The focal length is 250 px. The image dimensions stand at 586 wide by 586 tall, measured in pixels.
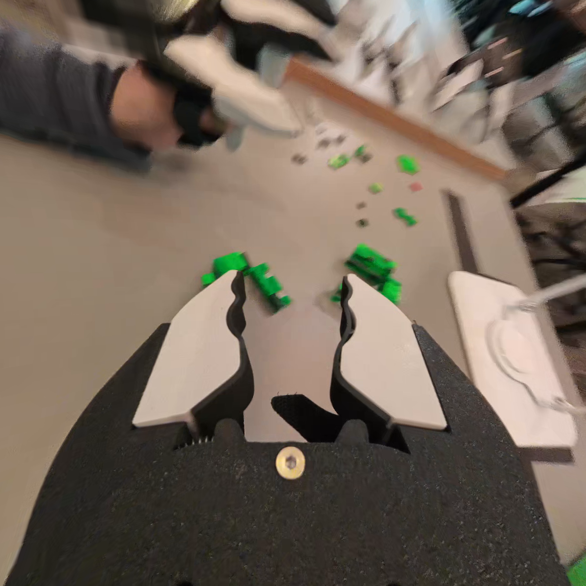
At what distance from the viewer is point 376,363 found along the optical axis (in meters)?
0.075

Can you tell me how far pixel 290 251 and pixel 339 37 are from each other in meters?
0.487

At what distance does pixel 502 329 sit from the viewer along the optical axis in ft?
1.128

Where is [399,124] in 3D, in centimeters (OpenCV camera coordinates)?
(19.7, -31.4, 45.8)

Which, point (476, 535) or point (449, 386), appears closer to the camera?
point (476, 535)

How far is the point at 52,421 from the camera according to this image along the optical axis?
160mm

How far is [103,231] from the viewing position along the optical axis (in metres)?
0.217

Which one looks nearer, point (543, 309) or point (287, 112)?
point (287, 112)

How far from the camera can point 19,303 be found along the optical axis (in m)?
0.177

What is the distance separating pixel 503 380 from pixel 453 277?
14.7 centimetres

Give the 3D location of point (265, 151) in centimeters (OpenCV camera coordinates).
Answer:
(-3.6, -18.8, 32.7)

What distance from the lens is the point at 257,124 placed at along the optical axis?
0.524 ft

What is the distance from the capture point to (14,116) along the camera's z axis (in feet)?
0.670

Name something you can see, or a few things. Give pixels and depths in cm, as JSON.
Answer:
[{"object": "arch-shaped build", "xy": [371, 266], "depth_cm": 27.8}]

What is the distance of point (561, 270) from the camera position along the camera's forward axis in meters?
1.942

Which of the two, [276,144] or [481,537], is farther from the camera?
[276,144]

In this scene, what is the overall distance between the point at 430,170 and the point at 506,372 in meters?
0.366

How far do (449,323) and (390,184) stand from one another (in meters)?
0.235
